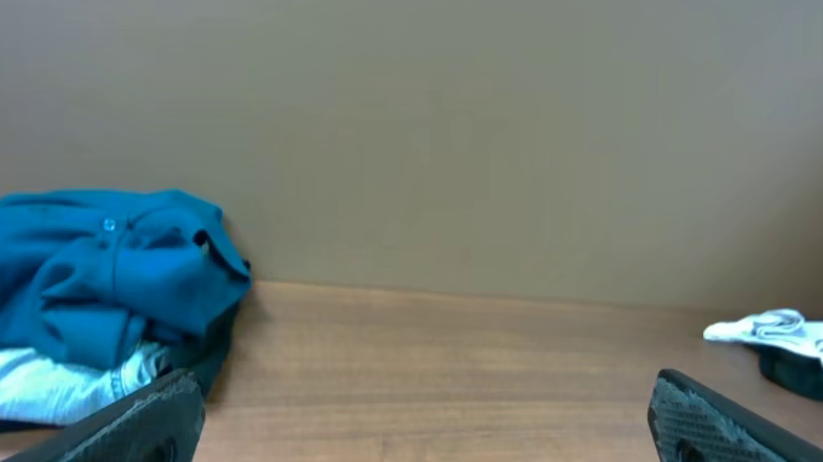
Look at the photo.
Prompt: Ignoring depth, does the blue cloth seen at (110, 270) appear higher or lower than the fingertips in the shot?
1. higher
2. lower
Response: 1

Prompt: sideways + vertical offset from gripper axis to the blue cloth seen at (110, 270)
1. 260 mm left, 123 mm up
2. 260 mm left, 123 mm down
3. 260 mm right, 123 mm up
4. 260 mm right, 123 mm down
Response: 2

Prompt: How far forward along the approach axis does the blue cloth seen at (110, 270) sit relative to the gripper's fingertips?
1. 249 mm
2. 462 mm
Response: 1

